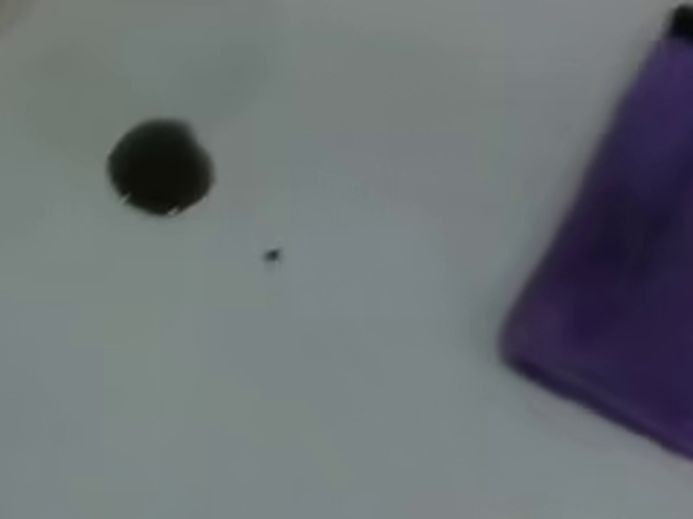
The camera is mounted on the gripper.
Quick check: is the stain less than 1.3 centimetres wide?
[A] Yes
[B] No
-> B
Right or left: which way would the stain need to move to be horizontally centred in the frame?
[A] left
[B] right
-> B
